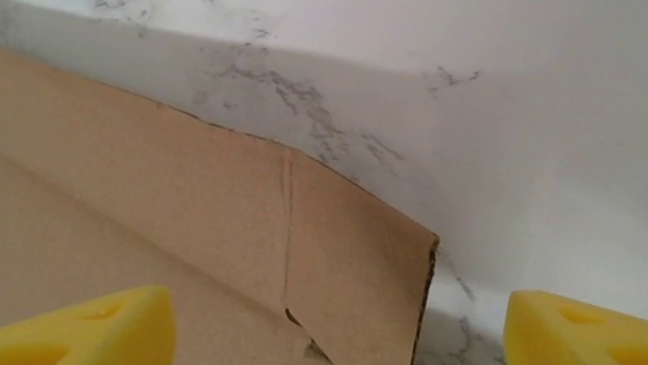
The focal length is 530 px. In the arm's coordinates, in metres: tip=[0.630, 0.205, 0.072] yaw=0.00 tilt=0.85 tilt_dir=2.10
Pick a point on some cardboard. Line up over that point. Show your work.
Cardboard: at (65, 189)
Going straight down, the gripper lands at: (437, 297)
Offset right in the image ≈ -0.166 m
Offset up in the image ≈ 0.038 m
Image right, in the arm's axes = (cos(yaw), sin(yaw)) = (cos(0.00), sin(0.00)) = (1.000, 0.000)
Image up, in the arm's axes = (-sin(yaw), cos(yaw)) = (0.000, 1.000)
Move = offset right * image right + offset up * image up = -0.166 * (1.000, 0.000) + 0.038 * (0.000, 1.000) = (-0.166, 0.038) m
Goal = tip + move = (0.630, 0.205) + (-0.166, 0.038) = (0.464, 0.243) m
Distance to move = sqrt((-0.166)^2 + 0.038^2) = 0.170 m
Lined up before moving (within 0.02 m)? 0.170 >= 0.02, so no
